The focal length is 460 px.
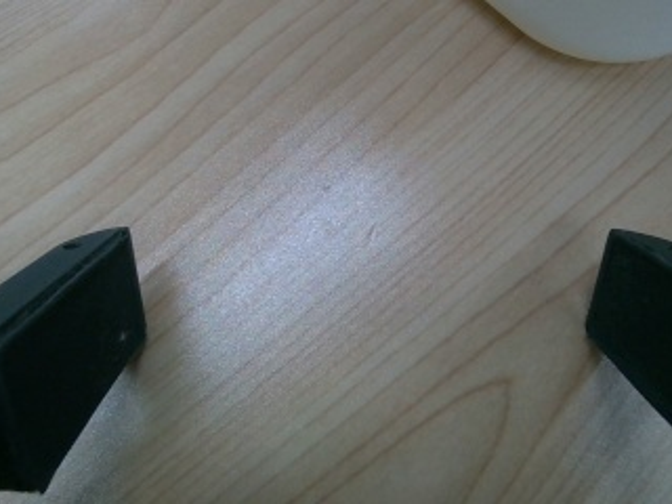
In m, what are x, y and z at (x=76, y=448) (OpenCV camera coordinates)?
(-0.053, 0.040, 0.092)

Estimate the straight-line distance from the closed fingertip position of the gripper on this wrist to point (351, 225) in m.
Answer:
0.011

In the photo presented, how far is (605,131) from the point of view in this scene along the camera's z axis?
11.6cm

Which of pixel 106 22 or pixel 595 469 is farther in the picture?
pixel 106 22

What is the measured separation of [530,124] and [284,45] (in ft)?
0.221

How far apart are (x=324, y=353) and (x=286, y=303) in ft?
0.045

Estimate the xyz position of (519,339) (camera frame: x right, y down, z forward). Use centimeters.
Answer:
(4.1, 1.9, 10.1)

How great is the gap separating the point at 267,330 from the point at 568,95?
0.097 meters

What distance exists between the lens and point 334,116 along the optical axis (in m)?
0.115

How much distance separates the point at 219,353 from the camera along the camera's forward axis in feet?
0.321

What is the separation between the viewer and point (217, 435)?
0.093 metres

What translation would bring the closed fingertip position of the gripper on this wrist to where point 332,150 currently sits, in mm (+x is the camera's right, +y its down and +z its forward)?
(-11, -27, 1)

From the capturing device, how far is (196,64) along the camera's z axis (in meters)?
0.118

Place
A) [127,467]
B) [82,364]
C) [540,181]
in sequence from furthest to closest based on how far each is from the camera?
[540,181] → [127,467] → [82,364]

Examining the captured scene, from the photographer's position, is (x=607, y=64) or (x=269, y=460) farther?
(x=607, y=64)

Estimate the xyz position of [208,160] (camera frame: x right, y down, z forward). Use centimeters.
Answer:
(-3.1, -2.2, 11.0)

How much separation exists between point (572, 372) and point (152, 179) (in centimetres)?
10.5

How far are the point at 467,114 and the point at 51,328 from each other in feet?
0.333

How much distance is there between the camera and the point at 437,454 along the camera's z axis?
0.307 ft

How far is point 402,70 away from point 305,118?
0.029 m

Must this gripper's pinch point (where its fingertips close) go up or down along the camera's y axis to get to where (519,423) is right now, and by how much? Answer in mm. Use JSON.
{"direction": "down", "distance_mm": 34}

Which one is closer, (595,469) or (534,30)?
(595,469)

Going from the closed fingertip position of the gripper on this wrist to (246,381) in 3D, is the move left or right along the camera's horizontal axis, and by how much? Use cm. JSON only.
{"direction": "left", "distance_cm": 2.9}

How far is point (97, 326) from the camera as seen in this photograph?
0.071 metres

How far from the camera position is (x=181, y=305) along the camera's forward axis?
101mm

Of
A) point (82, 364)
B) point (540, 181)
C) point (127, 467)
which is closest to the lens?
point (82, 364)

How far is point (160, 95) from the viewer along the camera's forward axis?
115mm
